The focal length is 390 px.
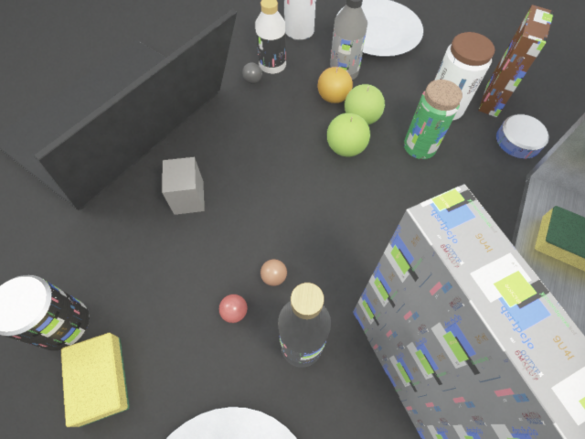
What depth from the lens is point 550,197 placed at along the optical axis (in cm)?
65.9

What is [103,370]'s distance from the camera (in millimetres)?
515

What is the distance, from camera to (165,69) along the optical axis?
1.791 ft

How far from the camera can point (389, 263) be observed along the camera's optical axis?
15.02 inches

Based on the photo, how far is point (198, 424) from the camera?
0.504 meters

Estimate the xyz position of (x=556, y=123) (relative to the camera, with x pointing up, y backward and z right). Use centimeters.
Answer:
(19.5, -76.3, 53.3)

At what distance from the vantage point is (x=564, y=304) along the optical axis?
0.570 meters

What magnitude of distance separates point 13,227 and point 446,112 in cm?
72.1

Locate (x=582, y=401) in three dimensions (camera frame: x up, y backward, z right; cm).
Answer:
(-11.6, -24.0, 18.5)

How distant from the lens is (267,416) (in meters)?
0.506

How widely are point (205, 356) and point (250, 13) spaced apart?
0.765 m

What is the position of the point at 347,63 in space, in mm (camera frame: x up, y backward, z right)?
(312, -775, 112)

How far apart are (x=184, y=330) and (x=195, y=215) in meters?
0.191

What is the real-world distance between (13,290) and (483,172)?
74.4cm

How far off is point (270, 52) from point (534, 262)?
612 millimetres

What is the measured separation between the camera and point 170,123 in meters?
0.704

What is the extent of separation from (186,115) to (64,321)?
0.410m

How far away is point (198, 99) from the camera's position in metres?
0.731
